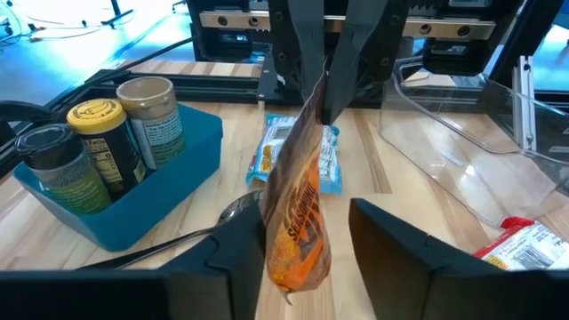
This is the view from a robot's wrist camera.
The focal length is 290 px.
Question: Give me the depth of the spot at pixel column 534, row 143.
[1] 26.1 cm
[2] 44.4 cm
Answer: 2

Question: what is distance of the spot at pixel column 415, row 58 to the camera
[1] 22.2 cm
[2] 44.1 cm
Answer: 2

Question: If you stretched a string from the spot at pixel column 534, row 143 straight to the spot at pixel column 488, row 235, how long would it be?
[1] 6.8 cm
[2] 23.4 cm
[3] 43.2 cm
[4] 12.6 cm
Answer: 2

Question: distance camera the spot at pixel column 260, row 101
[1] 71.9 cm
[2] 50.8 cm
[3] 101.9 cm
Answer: 2

